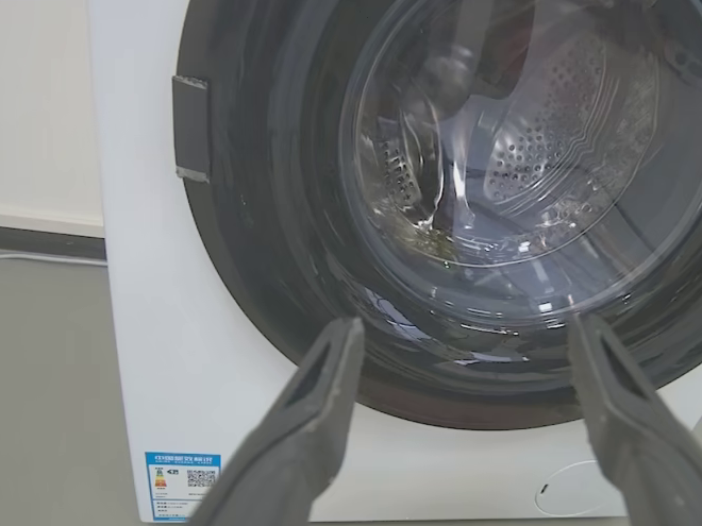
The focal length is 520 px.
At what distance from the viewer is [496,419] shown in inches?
18.27

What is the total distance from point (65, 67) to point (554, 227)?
0.929m

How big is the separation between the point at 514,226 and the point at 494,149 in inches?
2.86

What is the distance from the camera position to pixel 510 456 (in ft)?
1.834

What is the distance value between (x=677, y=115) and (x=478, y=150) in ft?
0.532

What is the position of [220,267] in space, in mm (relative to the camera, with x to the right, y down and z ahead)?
(-91, 3, 403)

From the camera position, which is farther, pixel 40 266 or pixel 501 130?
pixel 40 266

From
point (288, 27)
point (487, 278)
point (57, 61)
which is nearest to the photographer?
point (288, 27)

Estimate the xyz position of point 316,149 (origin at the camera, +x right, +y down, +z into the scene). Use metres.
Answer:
(-0.023, -0.079, 0.374)

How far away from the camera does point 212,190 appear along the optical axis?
14.44 inches

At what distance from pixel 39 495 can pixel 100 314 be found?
1.117 ft

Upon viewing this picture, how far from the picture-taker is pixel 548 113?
392 mm

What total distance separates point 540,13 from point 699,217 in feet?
0.708

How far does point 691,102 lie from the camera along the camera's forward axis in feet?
1.157

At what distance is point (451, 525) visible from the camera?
62.4cm

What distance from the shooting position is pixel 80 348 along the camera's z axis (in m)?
0.889

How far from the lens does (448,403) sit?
457 millimetres

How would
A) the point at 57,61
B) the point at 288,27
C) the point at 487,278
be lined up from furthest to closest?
the point at 57,61 > the point at 487,278 > the point at 288,27

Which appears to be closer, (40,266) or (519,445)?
(519,445)

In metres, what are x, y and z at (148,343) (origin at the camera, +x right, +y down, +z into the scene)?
(-0.162, 0.066, 0.473)

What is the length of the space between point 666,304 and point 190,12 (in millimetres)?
418

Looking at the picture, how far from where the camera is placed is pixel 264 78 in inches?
13.30

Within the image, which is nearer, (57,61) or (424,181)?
(424,181)
